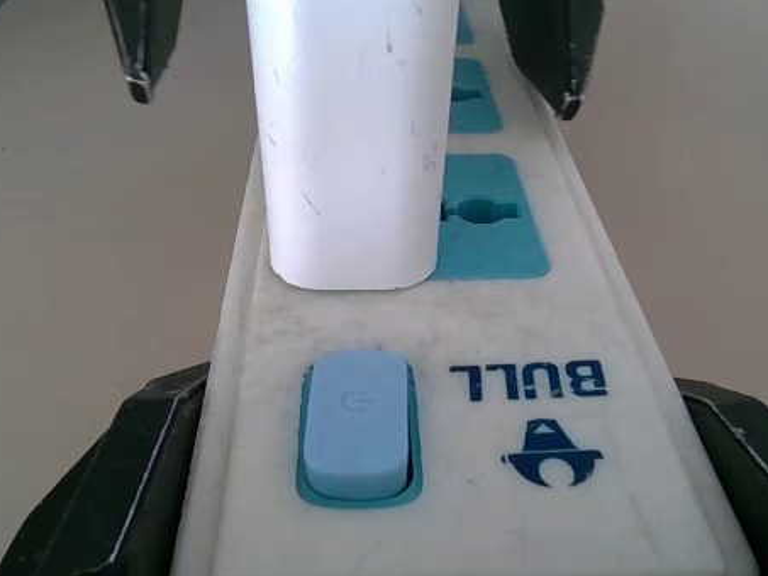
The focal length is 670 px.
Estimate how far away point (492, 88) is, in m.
0.134
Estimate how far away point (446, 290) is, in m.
0.090
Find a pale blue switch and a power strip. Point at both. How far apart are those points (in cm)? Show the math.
Pale blue switch: pixel (356, 459), depth ~ 6.7 cm
Power strip: pixel (514, 551), depth ~ 6.5 cm
Difference across the image ~ 1.8 cm
Depth difference = 6.7 - 6.5 = 0.2 cm
Straight-line distance = sqrt(difference across the image**2 + depth difference**2) = sqrt(1.8**2 + 0.2**2) = 1.8 cm
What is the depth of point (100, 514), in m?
0.062
